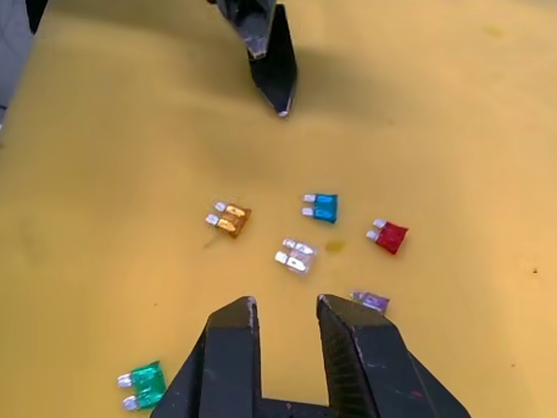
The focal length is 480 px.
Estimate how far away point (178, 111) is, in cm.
27.9
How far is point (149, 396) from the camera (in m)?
0.193
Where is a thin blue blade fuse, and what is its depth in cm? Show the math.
Position in the image: (323, 209)
Opposite edges: (302, 208), (337, 208)
Size in the image = 337 - 302 = 35 px
True size ~ 1.9 cm
Distance from the camera = focal length * true size / size in the image = 480 * 1.9 / 35 = 26.1 cm
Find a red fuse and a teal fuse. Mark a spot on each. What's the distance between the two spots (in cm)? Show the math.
Red fuse: pixel (388, 235), depth ~ 26.1 cm
Teal fuse: pixel (146, 379), depth ~ 19.6 cm
Gap across the image ~ 13.5 cm
Depth gap = 26.1 - 19.6 = 6.5 cm
Straight-line distance = sqrt(gap across the image**2 + depth gap**2) = sqrt(13.5**2 + 6.5**2) = 15.0 cm
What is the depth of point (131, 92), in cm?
27.9
